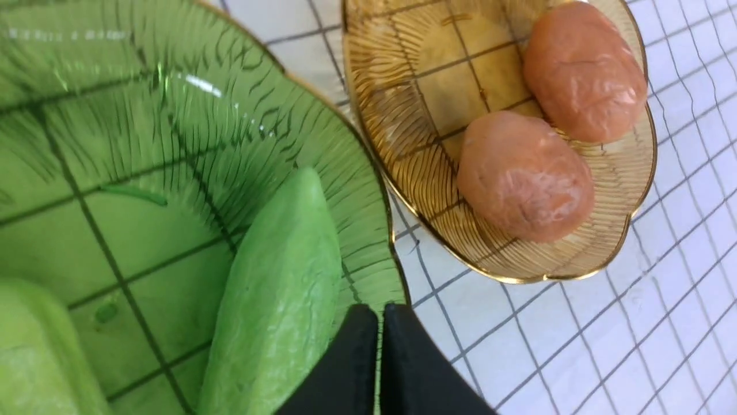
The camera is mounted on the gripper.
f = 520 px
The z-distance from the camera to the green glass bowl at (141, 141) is 22.6 centimetres.
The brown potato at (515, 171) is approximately 6.0 centimetres in width.
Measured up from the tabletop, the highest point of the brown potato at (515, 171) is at 6.0 centimetres.
